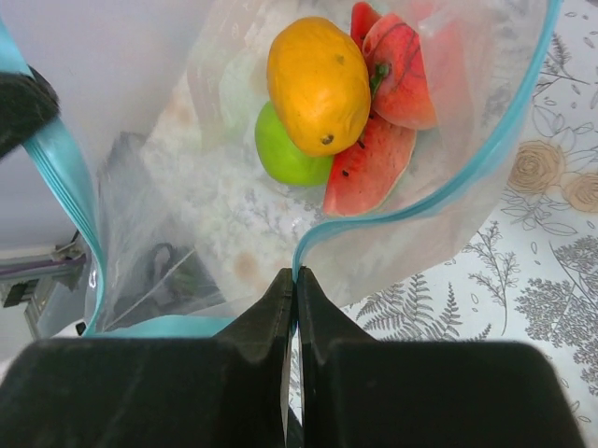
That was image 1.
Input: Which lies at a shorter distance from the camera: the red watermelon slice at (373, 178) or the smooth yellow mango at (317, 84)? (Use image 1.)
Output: the smooth yellow mango
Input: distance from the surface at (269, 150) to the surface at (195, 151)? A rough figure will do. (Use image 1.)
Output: around 0.24m
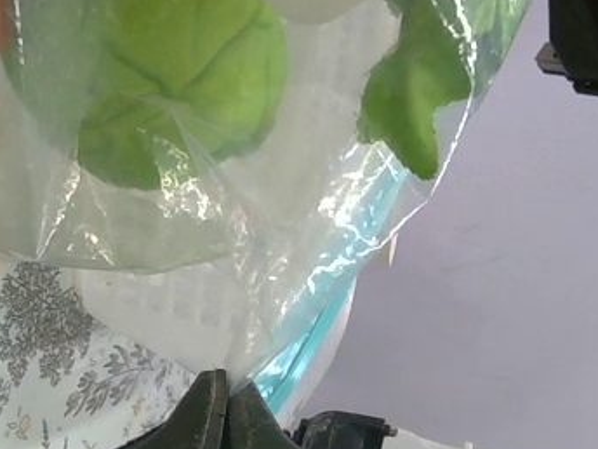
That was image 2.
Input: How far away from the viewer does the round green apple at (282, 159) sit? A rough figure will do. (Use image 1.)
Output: around 0.26m
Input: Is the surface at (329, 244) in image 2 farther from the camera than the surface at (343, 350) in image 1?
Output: yes
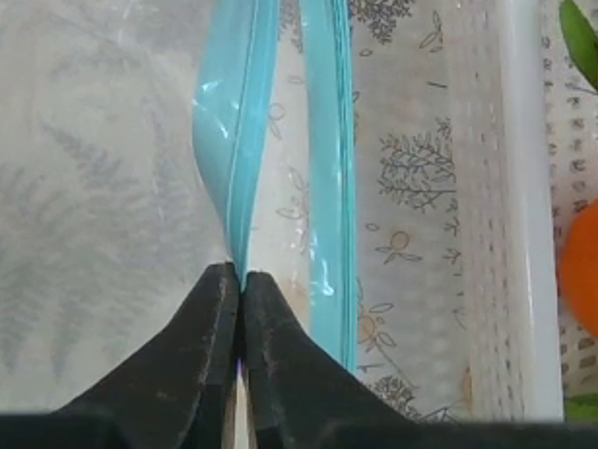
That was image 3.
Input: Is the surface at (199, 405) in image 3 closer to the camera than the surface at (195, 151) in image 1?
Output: yes
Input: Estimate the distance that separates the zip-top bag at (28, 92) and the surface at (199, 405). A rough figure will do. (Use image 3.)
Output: around 0.22m
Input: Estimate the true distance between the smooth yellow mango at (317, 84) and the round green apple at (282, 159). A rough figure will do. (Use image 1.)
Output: around 0.08m
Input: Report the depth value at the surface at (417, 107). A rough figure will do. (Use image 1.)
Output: around 0.22m
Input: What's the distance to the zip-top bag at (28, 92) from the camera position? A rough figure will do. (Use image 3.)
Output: around 0.27m
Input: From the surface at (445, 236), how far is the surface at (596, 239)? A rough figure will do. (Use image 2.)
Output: around 0.17m
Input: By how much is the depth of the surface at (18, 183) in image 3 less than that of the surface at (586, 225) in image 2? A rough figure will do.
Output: 0.54m
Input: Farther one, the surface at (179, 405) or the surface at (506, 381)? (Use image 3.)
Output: the surface at (506, 381)
